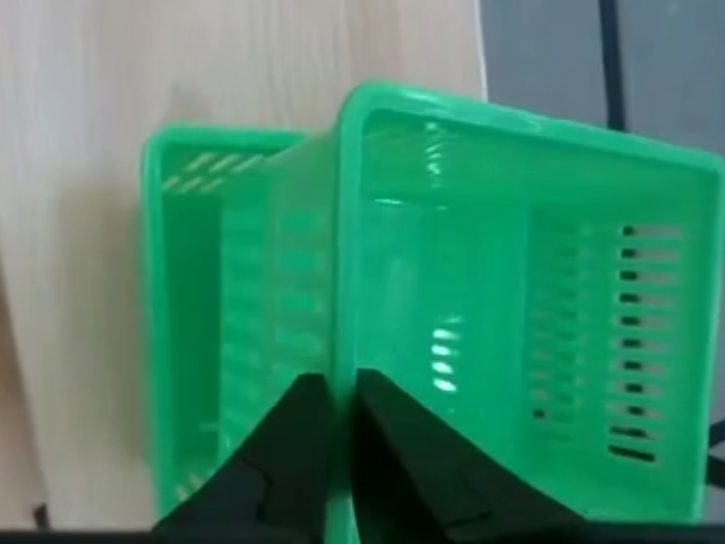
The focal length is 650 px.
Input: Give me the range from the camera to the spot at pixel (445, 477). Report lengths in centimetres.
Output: about 7.1 cm
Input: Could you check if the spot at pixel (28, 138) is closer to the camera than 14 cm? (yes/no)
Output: no
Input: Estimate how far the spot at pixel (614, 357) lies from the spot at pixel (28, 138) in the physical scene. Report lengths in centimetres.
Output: about 18.3 cm
